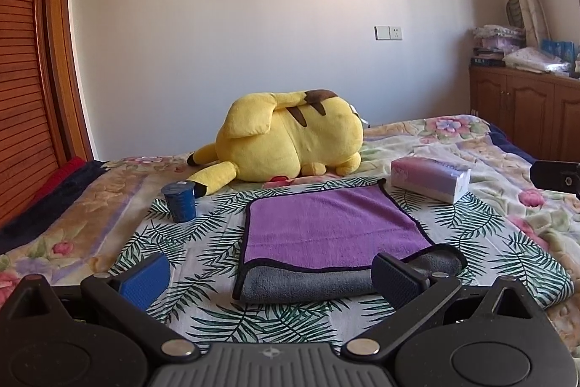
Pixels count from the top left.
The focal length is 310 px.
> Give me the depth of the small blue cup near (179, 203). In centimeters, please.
Roughly 57.8 centimeters
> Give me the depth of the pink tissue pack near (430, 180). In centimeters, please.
Roughly 55.8 centimeters
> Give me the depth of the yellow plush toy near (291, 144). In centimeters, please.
Roughly 78.1 centimeters
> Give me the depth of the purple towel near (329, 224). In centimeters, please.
Roughly 51.9 centimeters
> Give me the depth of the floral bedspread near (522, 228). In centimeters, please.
Roughly 43.5 centimeters
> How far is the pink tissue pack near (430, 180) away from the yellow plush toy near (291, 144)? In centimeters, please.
Roughly 35.5 centimeters
